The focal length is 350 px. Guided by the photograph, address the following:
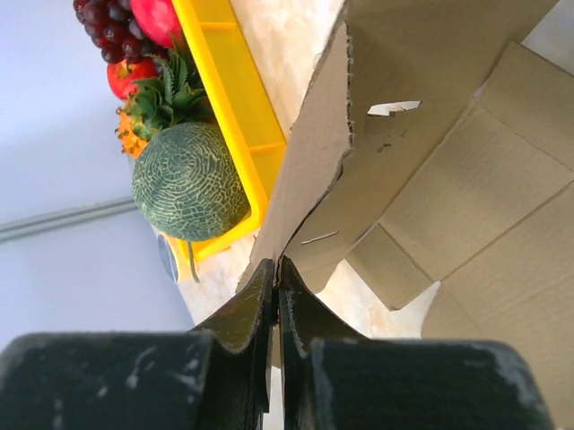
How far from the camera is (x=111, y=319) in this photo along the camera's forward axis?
0.757 m

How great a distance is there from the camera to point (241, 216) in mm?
354

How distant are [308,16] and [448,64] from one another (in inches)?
5.70

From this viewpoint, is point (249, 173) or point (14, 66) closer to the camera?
point (249, 173)

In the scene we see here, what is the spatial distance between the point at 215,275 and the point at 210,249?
0.658 ft

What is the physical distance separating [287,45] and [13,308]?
765 mm

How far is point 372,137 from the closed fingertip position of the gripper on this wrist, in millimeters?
86

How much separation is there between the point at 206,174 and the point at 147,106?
0.436 feet

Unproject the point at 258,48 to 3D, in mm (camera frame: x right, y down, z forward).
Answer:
(-26, -158, 326)

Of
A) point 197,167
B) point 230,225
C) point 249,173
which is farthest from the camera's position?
point 230,225

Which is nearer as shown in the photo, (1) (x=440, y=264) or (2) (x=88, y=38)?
(1) (x=440, y=264)

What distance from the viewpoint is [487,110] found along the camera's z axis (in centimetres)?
18.1

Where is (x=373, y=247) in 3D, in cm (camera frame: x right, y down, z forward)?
(6.7, 2.3, 27.3)

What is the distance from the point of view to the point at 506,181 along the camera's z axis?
18.3cm

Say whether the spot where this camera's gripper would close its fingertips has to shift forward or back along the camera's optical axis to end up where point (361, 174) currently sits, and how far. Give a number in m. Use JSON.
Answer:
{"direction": "forward", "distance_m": 0.059}

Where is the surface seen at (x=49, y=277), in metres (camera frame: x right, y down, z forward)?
(-0.516, 0.129, 0.756)

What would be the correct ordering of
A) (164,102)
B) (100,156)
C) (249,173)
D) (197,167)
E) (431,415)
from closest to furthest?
(431,415) → (249,173) → (197,167) → (164,102) → (100,156)

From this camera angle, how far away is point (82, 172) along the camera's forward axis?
2.400 ft

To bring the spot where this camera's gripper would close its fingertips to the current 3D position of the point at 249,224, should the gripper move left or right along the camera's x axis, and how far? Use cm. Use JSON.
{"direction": "left", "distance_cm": 2.7}

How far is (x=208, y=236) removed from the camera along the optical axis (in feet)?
1.128

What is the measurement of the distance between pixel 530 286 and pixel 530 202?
0.046 m

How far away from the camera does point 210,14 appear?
12.44 inches

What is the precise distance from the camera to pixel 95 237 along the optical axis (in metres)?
0.832

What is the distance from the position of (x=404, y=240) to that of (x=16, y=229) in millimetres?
848

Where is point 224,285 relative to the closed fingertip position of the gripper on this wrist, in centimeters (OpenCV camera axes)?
(-9.6, 8.7, 41.2)

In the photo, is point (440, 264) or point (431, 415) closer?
point (431, 415)

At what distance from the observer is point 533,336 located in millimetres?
192
